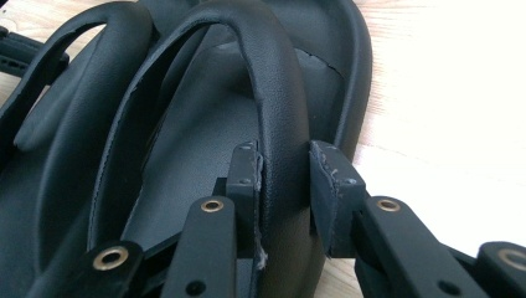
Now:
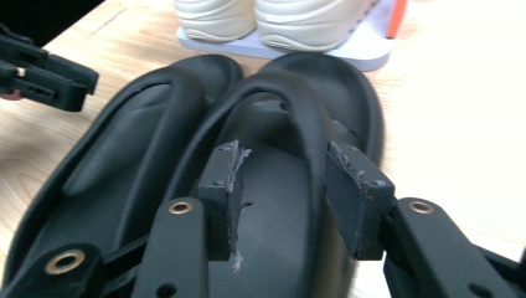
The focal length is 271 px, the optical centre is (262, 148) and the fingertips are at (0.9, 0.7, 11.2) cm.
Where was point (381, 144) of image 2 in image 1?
[369, 78]
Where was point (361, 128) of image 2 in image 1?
[342, 63]
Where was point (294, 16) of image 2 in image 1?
out of view
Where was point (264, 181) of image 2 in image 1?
[230, 136]
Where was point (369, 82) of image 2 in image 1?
[355, 5]
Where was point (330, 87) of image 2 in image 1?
[308, 15]
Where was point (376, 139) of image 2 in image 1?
[361, 75]
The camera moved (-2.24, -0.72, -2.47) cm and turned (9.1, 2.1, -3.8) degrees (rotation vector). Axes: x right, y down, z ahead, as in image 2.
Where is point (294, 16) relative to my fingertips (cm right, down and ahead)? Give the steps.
In image 1: out of view, so can't triangulate
Depth ≈ 21.2 cm
Right of the camera = (x - centre x) · depth / focal length = (294 - 262) · 21.2 / 271 = 2.5 cm
Down from the camera = (y - centre y) · depth / focal length = (16 - 148) · 21.2 / 271 = -10.3 cm
Offset = (right, down, depth) - fingertips = (2.5, -10.3, 21.2) - (0.9, 0.7, 11.2) = (1.6, -11.0, 10.0) cm
If I closed now, would that point be between the fingertips? no
